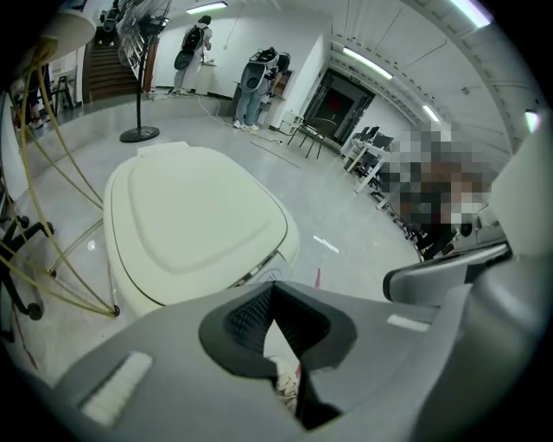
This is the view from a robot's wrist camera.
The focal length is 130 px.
3D distance between pixel (350,261) and pixel (340,105) (meters): 5.3
pixel (340,105) depth from viewpoint (meters): 3.4
viewer distance to pixel (350,261) (meters): 0.8
camera depth of pixel (345,198) (meters): 1.5
pixel (365,181)–pixel (278,162) distance (meters): 1.4
